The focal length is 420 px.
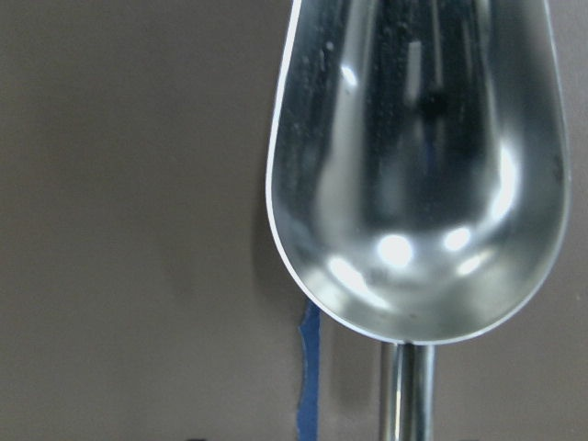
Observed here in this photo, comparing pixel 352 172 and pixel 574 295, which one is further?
pixel 574 295

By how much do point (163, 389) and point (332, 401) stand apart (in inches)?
3.08

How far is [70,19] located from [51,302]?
11.5 cm

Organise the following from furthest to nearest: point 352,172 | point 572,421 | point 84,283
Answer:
point 572,421 → point 84,283 → point 352,172

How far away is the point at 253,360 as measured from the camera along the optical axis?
193 millimetres

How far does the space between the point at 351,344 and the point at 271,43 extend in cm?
13.2

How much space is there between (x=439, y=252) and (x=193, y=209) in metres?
0.099

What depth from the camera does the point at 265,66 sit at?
0.164m

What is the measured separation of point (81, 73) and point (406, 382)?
174 millimetres

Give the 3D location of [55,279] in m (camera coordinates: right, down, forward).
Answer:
(-0.102, 0.026, 0.180)

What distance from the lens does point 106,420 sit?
196 mm

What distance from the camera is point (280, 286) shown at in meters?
0.185

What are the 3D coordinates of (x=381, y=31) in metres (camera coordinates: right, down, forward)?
(0.031, -0.066, 0.151)

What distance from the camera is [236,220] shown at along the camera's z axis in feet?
0.584

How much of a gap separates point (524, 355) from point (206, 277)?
15.2cm

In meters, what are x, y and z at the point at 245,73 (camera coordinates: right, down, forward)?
(-0.019, -0.056, 0.165)

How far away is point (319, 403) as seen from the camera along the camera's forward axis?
199mm

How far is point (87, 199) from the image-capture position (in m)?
0.173

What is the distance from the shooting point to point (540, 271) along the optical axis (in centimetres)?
14.9

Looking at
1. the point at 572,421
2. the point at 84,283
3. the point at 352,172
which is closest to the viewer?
the point at 352,172

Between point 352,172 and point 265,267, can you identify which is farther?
point 265,267

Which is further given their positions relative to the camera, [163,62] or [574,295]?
[574,295]

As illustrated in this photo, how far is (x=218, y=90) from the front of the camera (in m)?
0.166
